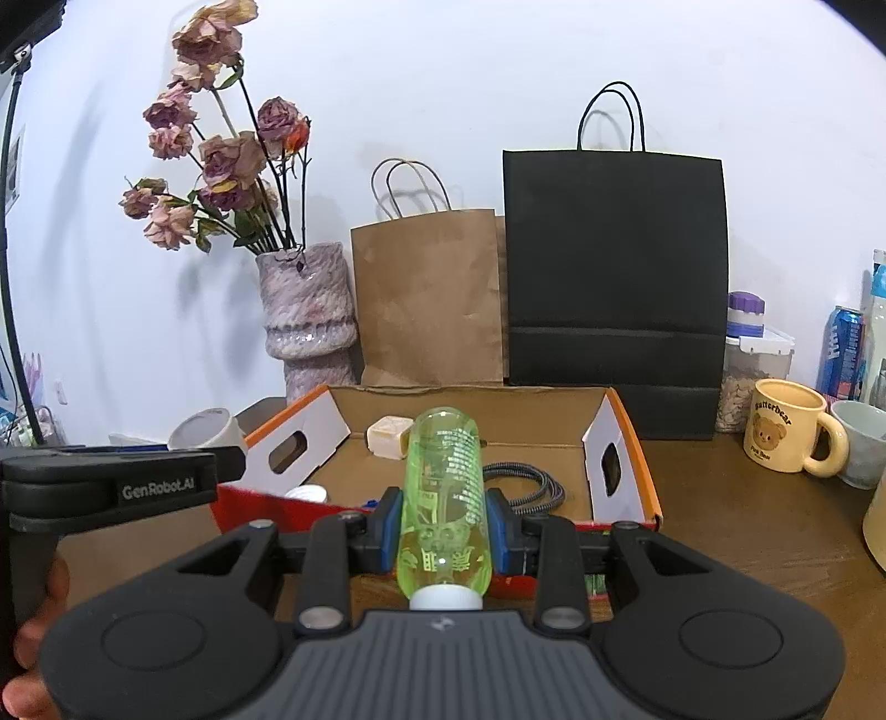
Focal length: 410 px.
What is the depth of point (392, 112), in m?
0.481
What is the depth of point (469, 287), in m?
0.488
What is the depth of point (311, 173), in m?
0.544
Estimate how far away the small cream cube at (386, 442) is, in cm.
45.8
